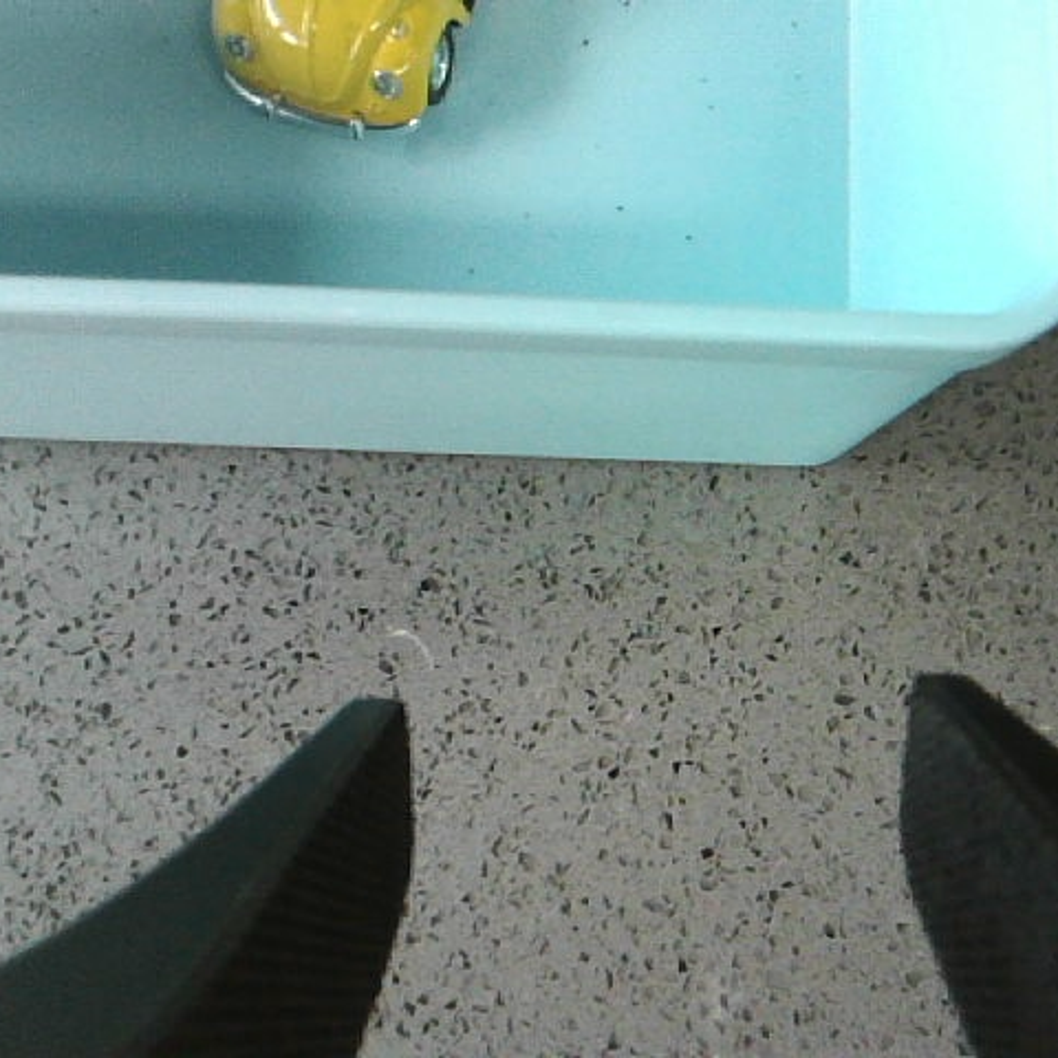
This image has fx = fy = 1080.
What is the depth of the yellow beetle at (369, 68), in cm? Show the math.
Physical size ≈ 4.6 cm
Edges: (223, 68), (450, 68)
Size in the image = 450 − 223 = 227 px
Distance from the camera = focal length × physical size / size in the image = 1080 × 4.6 / 227 = 21.9 cm
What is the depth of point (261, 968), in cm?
7.6
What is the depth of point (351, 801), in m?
0.095
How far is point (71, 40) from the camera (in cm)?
23.6
